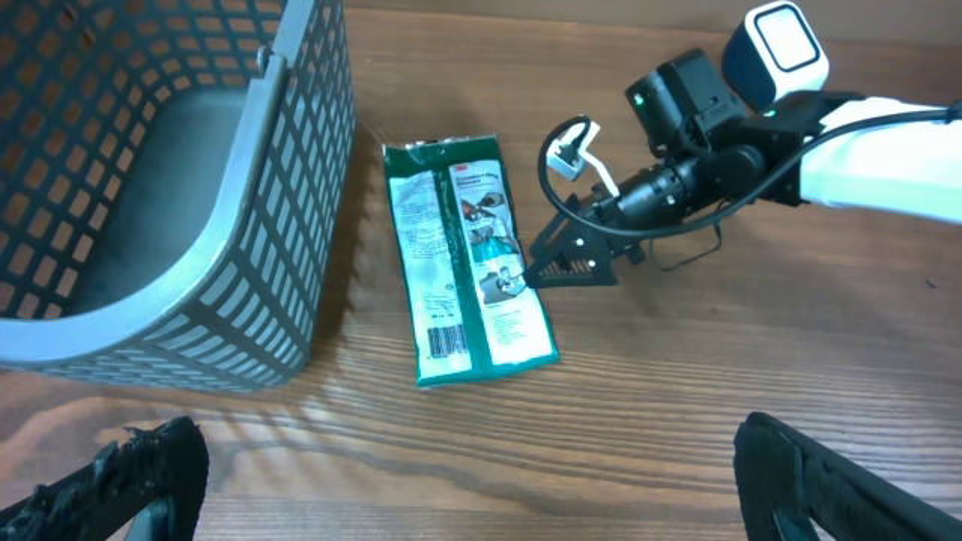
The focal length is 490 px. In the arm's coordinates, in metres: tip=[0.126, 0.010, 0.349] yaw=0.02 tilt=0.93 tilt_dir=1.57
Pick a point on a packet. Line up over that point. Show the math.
Packet: at (478, 317)
Spot straight below the gripper: (469, 502)
Error right in the image ≈ 0.006 m
Error up in the image ≈ 0.166 m
Image right, in the arm's axes = (cos(yaw), sin(yaw)) = (cos(0.02), sin(0.02)) = (1.000, 0.020)
Image up, in the arm's axes = (-sin(yaw), cos(yaw)) = (-0.020, 1.000)
Move = error right · image right + error up · image up = 0.006 · (1.000, 0.020) + 0.166 · (-0.020, 1.000) = (0.003, 0.166) m
Goal = tip + move = (0.126, 0.010) + (0.003, 0.166) = (0.129, 0.176) m
Distance to move = √(0.003² + 0.166²) = 0.166 m
Lined up to begin with (within 0.02 m)? 0.166 ≥ 0.02, so no
